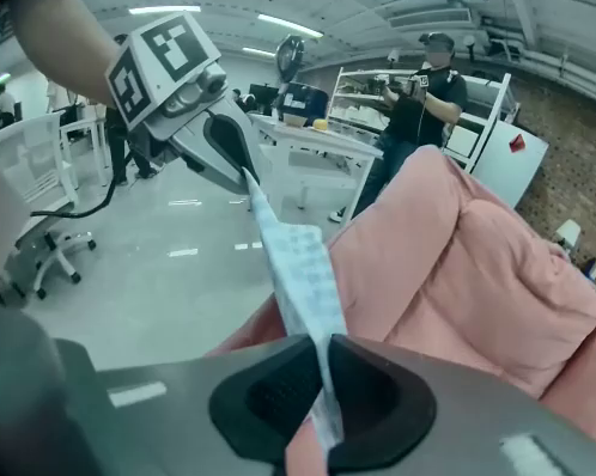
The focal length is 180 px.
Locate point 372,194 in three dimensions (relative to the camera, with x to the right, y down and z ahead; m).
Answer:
(0.502, -0.305, 1.145)

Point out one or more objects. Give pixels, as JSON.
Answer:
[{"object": "pink cushion", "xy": [506, 280]}]

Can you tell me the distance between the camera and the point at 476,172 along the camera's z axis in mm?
1138

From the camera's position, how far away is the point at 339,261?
0.713 feet

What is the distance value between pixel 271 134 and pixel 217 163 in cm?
69.9

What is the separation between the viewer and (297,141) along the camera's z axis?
2.352ft

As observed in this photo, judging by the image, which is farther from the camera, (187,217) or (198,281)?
(187,217)

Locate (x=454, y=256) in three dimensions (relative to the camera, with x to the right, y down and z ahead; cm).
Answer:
(24.7, 2.8, 22.1)

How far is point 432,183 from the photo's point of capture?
0.222 metres

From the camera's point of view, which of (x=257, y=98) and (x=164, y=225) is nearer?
(x=164, y=225)

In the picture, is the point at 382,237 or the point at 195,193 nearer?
the point at 382,237

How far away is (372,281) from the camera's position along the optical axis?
214 mm

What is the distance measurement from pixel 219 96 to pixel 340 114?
3.491m

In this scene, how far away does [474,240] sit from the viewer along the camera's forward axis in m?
0.196

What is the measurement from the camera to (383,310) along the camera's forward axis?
0.231 meters

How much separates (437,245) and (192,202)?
184.2 centimetres

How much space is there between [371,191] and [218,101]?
1132 mm

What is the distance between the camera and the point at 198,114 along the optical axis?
159 mm
